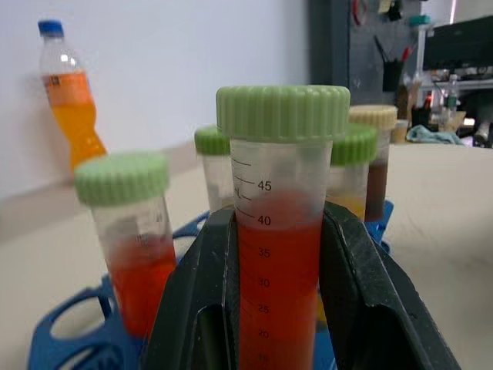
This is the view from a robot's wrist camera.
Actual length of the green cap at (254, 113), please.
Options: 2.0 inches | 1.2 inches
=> 1.2 inches
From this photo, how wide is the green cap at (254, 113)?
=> 0.5 inches
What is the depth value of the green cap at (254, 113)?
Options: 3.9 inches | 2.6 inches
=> 2.6 inches
